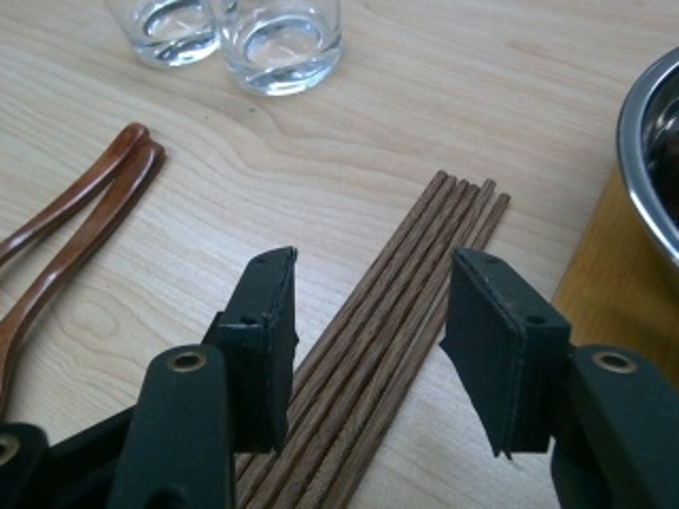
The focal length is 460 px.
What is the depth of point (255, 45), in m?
0.227
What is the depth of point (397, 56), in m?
0.246
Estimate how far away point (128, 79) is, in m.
0.266
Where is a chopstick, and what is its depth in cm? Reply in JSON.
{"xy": [374, 344], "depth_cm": 16.3}
